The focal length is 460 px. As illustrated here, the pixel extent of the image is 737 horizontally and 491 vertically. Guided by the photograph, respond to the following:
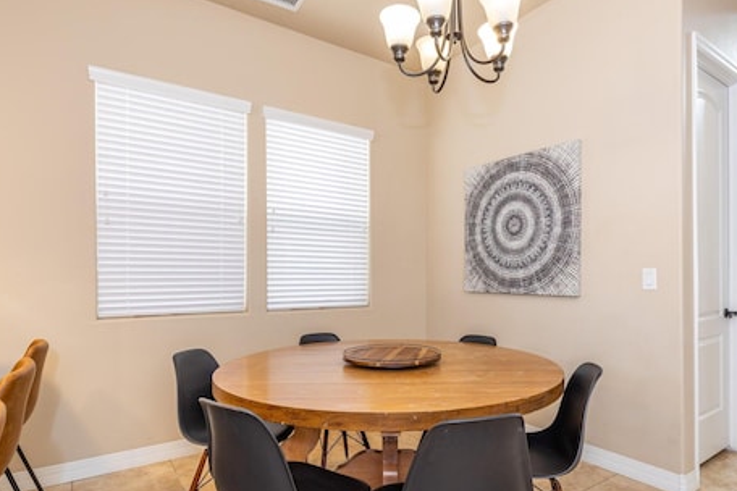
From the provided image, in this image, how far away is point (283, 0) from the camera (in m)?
3.26

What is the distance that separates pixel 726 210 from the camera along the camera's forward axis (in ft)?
9.47

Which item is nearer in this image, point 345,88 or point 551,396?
point 551,396

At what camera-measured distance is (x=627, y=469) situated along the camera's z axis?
253 cm

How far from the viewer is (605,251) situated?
9.01 feet

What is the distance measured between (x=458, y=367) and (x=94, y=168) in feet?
7.96

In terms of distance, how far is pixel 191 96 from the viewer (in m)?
3.18

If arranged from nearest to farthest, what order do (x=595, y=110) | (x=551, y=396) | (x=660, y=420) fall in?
(x=551, y=396)
(x=660, y=420)
(x=595, y=110)

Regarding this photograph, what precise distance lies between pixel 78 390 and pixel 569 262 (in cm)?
313

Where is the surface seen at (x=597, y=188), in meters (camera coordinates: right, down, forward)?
(1.44, -0.36, 2.81)

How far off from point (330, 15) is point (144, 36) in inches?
48.6

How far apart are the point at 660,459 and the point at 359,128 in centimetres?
314

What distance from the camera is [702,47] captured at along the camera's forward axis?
8.36 feet

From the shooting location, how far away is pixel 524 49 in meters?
3.37

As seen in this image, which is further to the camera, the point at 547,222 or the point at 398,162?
the point at 398,162

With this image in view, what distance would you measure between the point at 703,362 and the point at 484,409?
2.10m

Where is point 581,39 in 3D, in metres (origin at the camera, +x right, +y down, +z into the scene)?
(1.39, -1.33, 2.98)

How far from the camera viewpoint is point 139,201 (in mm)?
2989

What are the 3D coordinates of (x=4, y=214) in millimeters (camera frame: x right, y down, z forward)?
(-1965, -161, 2620)

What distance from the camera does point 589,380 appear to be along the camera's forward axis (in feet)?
5.76

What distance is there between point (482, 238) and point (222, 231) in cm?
196

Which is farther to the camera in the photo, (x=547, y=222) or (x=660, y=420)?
(x=547, y=222)

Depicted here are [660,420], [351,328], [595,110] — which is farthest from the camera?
[351,328]
